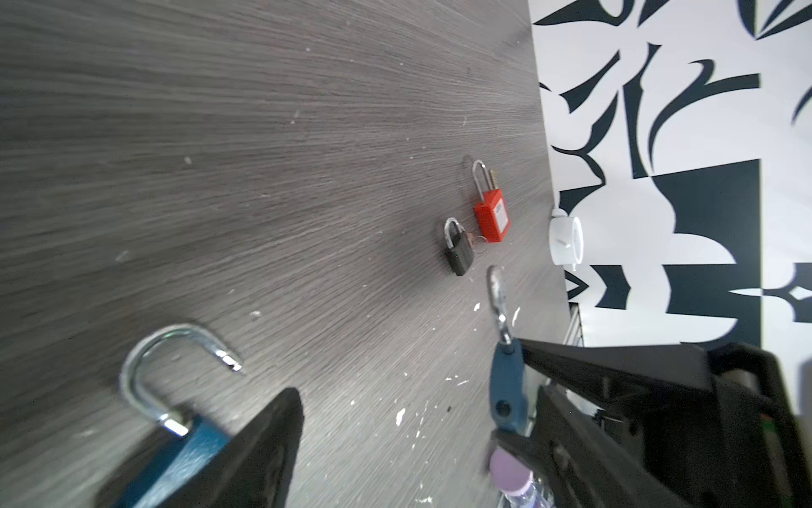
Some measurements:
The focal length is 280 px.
Operator: If the picture were reflected across its vertical centre line, is the black padlock at (458,252) then to the left or right of the shackle at (153,408)?
Robot: Left
Operator: To pass between the shackle at (153,408) and the red padlock at (492,212) without going around either, which side of the red padlock at (492,212) should the fingers skim past, right or left?
Robot: Left
Operator: If a sensor reports each object's distance from the lens in meters, which reading would be lower, the shackle at (153,408) or the black padlock at (458,252)?
Robot: The shackle
